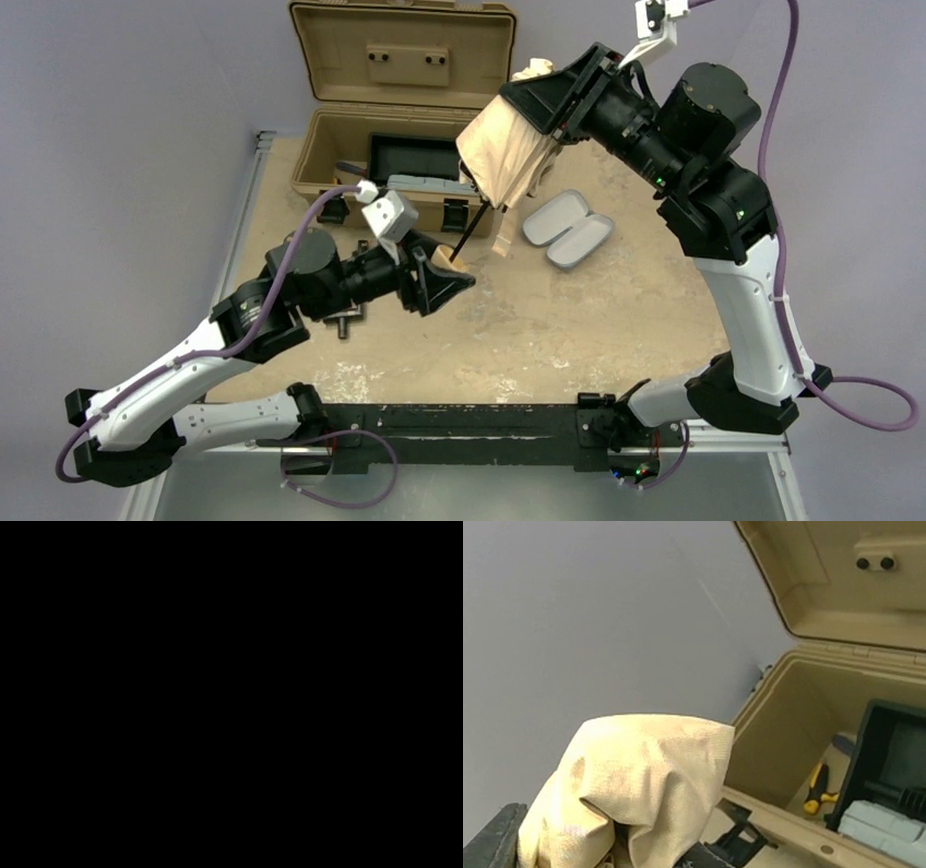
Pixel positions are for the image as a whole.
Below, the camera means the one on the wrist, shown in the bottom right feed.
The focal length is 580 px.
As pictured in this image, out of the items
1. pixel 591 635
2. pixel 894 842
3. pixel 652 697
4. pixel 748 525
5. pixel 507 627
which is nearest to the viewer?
pixel 894 842

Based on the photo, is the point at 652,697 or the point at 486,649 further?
the point at 652,697

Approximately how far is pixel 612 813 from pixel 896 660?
642 millimetres

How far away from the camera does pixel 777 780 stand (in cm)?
82.7

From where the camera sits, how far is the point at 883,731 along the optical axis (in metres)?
0.743

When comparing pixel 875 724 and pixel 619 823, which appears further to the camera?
pixel 875 724

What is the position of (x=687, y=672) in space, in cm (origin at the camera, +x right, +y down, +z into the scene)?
(-1.7, -3.8, 101.5)

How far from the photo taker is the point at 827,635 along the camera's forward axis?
0.772 m

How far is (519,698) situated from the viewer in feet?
2.677

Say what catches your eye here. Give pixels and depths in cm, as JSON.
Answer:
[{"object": "cream cloth", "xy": [629, 774], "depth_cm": 10.3}]

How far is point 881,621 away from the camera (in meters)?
0.722

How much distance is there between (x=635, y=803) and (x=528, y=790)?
0.788 metres

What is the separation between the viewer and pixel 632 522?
2.963 ft

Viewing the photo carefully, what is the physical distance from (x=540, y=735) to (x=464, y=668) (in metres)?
0.155

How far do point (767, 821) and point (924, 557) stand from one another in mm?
305

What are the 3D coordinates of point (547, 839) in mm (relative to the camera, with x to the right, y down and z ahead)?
(-28, 27, 104)

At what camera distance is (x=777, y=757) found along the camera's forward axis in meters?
0.818

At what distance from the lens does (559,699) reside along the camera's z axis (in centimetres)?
86.0
